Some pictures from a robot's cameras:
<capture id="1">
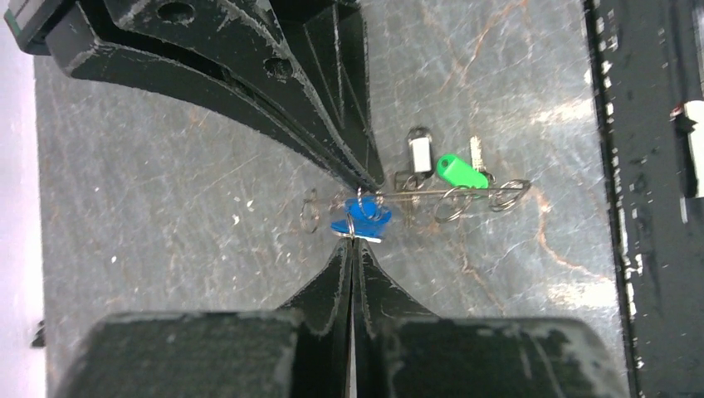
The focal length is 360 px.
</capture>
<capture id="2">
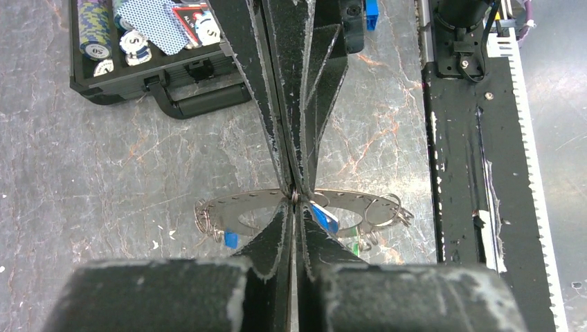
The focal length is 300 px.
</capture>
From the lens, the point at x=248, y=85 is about 11.4 cm away.
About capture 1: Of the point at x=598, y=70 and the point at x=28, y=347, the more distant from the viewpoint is the point at x=28, y=347.
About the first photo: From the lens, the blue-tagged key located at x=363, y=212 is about 15.9 cm away.
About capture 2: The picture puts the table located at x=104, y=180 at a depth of 40.7 cm.
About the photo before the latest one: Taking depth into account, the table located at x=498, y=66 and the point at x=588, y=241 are 16.1 cm apart.
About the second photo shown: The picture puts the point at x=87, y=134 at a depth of 42.7 cm.
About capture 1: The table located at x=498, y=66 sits 30.5 cm from the camera.
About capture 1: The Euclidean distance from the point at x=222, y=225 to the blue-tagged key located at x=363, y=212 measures 28.9 cm.
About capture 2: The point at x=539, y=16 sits 43.2 cm from the camera.
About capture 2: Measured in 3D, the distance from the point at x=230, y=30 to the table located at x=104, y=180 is 39.0 cm.
